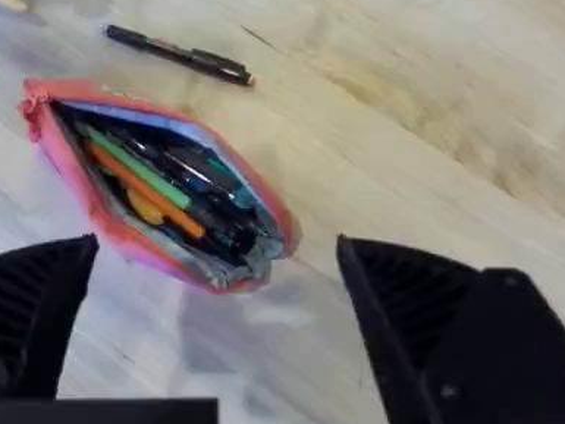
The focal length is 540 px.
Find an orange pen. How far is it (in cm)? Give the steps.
Location: (173, 213)
Edge pixels: (87, 144), (202, 235)
Size in the image = √((202 - 87)² + (235 - 144)²) = 147 px
True size ≈ 11.3 cm
Depth = focal length × true size / size in the image = 540 × 11.3 / 147 = 41.5 cm
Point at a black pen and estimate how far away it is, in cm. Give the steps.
Location: (197, 59)
Edge pixels: (108, 27), (254, 79)
Size in the image = √((254 - 108)² + (79 - 27)²) = 155 px
True size ≈ 13.1 cm
Depth = focal length × true size / size in the image = 540 × 13.1 / 155 = 45.6 cm
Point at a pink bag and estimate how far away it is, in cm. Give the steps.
Location: (56, 97)
Edge pixels: (45, 81), (262, 281)
Size in the image = √((262 - 45)² + (281 - 81)²) = 295 px
True size ≈ 20.6 cm
Depth = focal length × true size / size in the image = 540 × 20.6 / 295 = 37.7 cm
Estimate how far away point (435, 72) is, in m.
0.423
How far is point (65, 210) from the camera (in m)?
0.446
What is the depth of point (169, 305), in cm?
42.8
